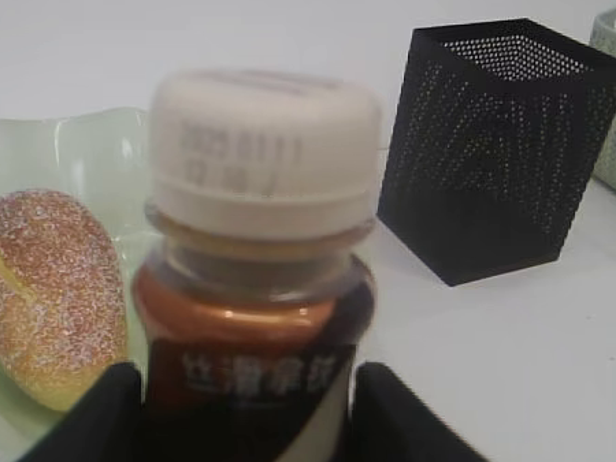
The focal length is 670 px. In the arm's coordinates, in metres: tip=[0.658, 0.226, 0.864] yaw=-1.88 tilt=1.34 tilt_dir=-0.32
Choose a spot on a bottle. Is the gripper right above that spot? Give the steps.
Bottle: at (253, 294)
Where the gripper would land: (248, 412)
Offset right in the image ≈ -0.001 m
Offset up in the image ≈ -0.009 m, ignoring height (the point only appears above the landing spot because of the viewpoint)
Image right, in the arm's axes = (cos(yaw), sin(yaw)) = (cos(-1.88), sin(-1.88)) = (-0.304, -0.953)
Image up, in the arm's axes = (-sin(yaw), cos(yaw)) = (0.953, -0.304)
Move = offset right × image right + offset up × image up = -0.001 × (-0.304, -0.953) + (-0.009) × (0.953, -0.304) = (-0.008, 0.004) m
Target = tip + move = (0.658, 0.226) + (-0.008, 0.004) = (0.650, 0.230) m
Distance to move = √((-0.008)² + 0.004²) = 0.009 m
Lined up (within 0.02 m)? 0.009 < 0.02, so yes
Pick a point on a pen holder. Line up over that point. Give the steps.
Pen holder: at (509, 103)
Where the gripper would land: (248, 412)
Offset right in the image ≈ 0.112 m
Offset up in the image ≈ 0.185 m
Image right, in the arm's axes = (cos(yaw), sin(yaw)) = (cos(-1.88), sin(-1.88)) = (-0.304, -0.953)
Image up, in the arm's axes = (-sin(yaw), cos(yaw)) = (0.953, -0.304)
Move = offset right × image right + offset up × image up = 0.112 × (-0.304, -0.953) + 0.185 × (0.953, -0.304) = (0.142, -0.163) m
Target = tip + move = (0.658, 0.226) + (0.142, -0.163) = (0.800, 0.063) m
Distance to move = √(0.142² + (-0.163)²) = 0.216 m
Lined up already (within 0.02 m)? 0.216 ≥ 0.02, so no
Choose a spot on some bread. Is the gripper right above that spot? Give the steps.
Bread: at (34, 276)
Where the gripper would land: (248, 412)
Offset right in the image ≈ -0.071 m
Offset up in the image ≈ 0.110 m
Image right, in the arm's axes = (cos(yaw), sin(yaw)) = (cos(-1.88), sin(-1.88)) = (-0.304, -0.953)
Image up, in the arm's axes = (-sin(yaw), cos(yaw)) = (0.953, -0.304)
Move = offset right × image right + offset up × image up = -0.071 × (-0.304, -0.953) + 0.110 × (0.953, -0.304) = (0.126, 0.034) m
Target = tip + move = (0.658, 0.226) + (0.126, 0.034) = (0.784, 0.260) m
Distance to move = √(0.126² + 0.034²) = 0.131 m
Lined up (within 0.02 m)? 0.131 ≥ 0.02, so no
